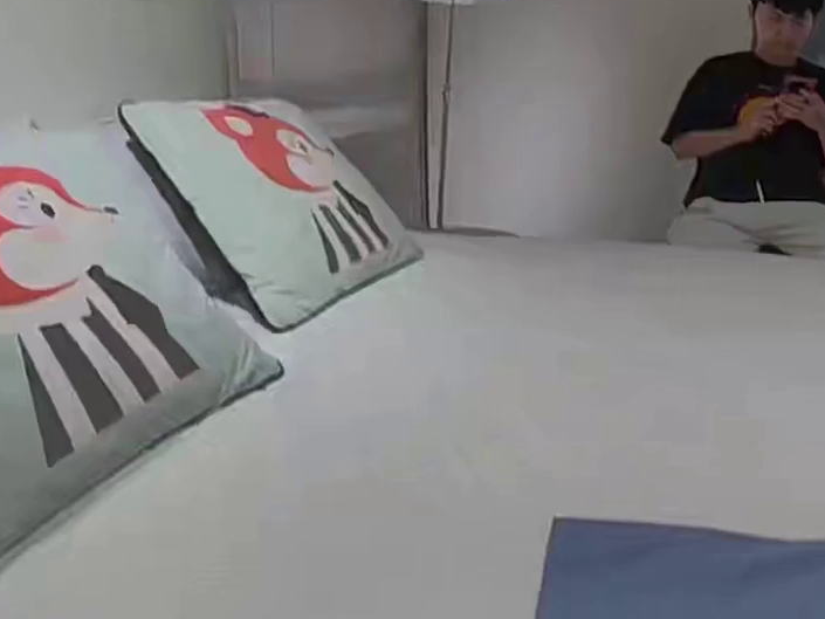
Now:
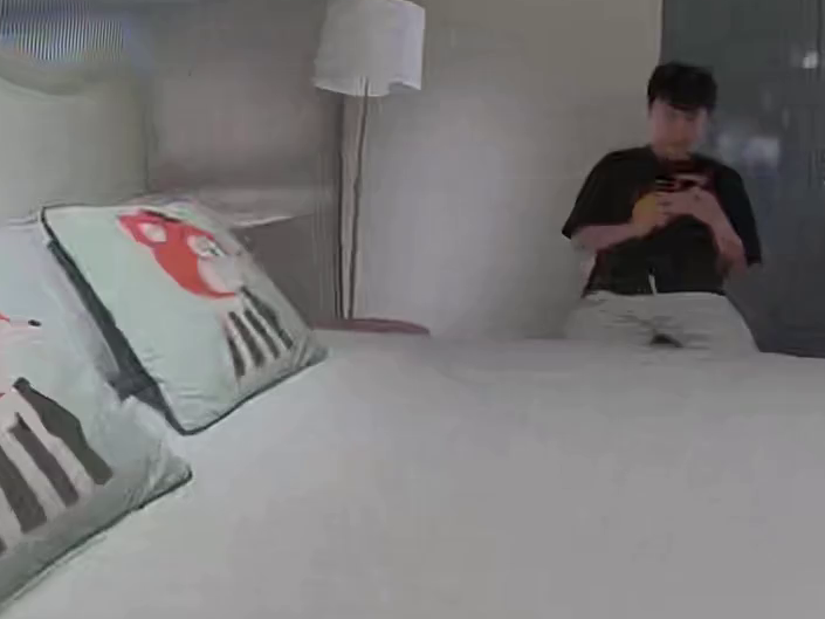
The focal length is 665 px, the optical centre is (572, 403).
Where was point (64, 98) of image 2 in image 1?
[139, 2]
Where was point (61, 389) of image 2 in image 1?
[140, 277]
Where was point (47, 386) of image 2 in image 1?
[124, 274]
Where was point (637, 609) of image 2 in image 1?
[790, 513]
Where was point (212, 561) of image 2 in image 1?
[307, 458]
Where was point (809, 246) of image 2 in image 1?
out of view
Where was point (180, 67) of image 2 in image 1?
out of view
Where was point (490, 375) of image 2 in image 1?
[599, 276]
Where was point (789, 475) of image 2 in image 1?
out of view
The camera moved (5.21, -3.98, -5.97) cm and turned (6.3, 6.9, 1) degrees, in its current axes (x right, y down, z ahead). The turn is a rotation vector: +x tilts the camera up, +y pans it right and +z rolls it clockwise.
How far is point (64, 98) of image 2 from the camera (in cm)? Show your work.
In image 1: (139, 2)
Lens distortion: too large to triangulate
Depth ≈ 97.7 cm
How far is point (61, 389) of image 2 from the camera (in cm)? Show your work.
In image 1: (140, 277)
Lens distortion: too large to triangulate
Depth ≈ 55.2 cm
